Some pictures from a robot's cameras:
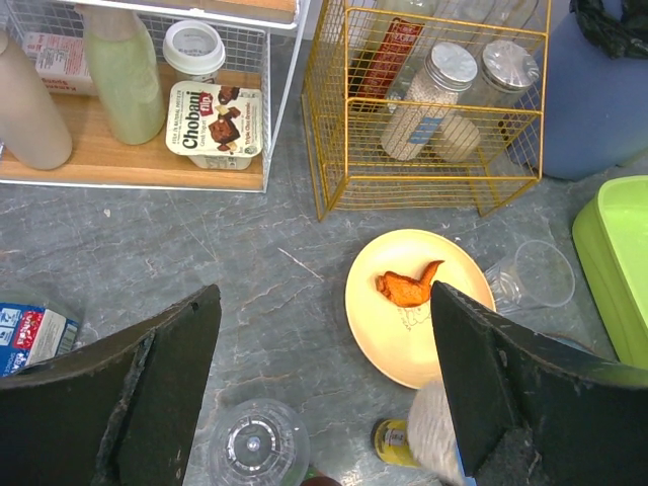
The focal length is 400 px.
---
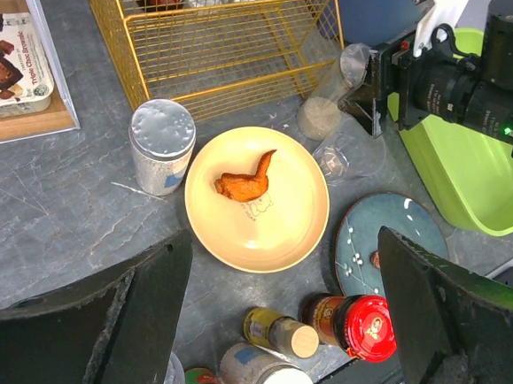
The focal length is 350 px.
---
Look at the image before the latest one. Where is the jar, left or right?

right

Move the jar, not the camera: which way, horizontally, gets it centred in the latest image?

left

